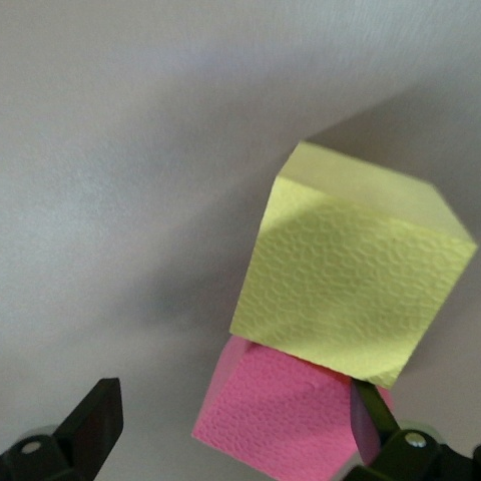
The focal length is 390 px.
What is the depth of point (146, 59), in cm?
16.4
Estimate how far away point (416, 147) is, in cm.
15.9
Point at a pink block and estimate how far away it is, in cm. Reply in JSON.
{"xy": [276, 410], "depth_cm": 15.4}
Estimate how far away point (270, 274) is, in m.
0.126
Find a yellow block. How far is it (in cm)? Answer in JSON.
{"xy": [363, 251], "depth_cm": 11.7}
